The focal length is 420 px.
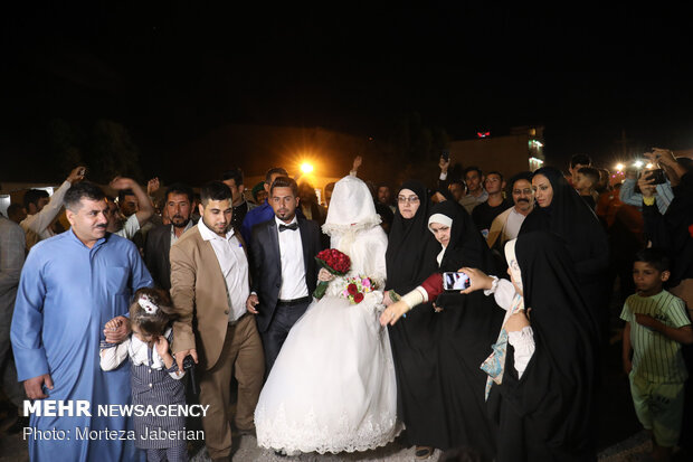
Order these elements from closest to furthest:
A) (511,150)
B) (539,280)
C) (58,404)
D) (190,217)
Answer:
(539,280) → (58,404) → (190,217) → (511,150)

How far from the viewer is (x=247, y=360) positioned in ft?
14.2

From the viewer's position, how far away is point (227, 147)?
32.0 m

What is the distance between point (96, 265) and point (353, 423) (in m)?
2.49

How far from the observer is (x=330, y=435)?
346 cm

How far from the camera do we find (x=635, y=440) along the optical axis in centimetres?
404

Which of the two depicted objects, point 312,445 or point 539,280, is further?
point 312,445

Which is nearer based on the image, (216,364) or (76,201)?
(76,201)

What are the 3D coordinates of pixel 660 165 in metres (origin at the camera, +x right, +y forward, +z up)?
(3.45, 4.59, 0.73)

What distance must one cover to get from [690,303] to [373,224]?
10.2 ft

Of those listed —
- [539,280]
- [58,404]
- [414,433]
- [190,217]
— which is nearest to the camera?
[539,280]

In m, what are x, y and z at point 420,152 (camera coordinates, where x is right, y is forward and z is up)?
(6.38, 35.81, 6.71)

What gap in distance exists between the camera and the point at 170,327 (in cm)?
358

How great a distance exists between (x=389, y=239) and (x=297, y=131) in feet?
101

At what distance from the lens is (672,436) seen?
12.0ft

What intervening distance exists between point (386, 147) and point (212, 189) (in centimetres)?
3316

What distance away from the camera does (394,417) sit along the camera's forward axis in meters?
3.83

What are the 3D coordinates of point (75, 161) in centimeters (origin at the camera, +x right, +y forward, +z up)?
(-1809, 2786, 462)

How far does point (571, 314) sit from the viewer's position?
2.31m

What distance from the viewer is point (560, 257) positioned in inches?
91.2

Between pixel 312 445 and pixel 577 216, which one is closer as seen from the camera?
pixel 312 445

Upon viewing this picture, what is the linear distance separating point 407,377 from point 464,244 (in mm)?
1373

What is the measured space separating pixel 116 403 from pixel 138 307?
2.88ft
